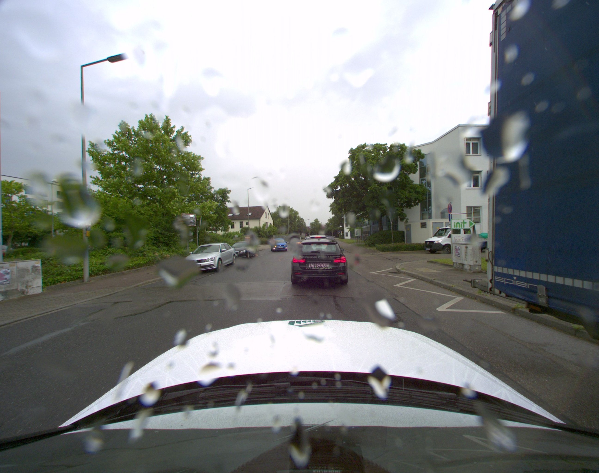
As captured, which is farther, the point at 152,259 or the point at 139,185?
the point at 139,185

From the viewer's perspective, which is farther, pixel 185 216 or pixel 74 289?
pixel 185 216

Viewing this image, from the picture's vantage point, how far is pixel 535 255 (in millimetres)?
1765

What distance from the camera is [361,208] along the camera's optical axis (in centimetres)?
2648

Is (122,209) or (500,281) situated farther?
(122,209)

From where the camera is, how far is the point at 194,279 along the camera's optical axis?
895 centimetres

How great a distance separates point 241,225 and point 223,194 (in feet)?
110

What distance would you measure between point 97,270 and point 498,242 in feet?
41.9

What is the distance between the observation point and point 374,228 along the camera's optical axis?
136ft

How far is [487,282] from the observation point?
2279 millimetres

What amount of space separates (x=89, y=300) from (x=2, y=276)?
220 cm

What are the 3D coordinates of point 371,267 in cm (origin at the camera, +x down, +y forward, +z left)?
(159, 1134, -344)

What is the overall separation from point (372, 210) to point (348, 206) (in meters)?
6.90

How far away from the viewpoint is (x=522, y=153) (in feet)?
6.30

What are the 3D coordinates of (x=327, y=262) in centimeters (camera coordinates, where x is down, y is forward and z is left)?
(76, 636, -67)

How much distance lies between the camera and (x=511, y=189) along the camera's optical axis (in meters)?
2.01

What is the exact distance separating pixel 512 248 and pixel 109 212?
1779 cm

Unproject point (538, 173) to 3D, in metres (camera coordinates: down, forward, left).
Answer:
(-0.50, 1.81, -1.89)

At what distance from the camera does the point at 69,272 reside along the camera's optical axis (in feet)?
29.0

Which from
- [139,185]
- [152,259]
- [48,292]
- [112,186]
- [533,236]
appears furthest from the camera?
[139,185]

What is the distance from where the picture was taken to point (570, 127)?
5.15 feet

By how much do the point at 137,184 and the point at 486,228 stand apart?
73.3 ft

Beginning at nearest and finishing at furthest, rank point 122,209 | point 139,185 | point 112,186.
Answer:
point 122,209
point 112,186
point 139,185
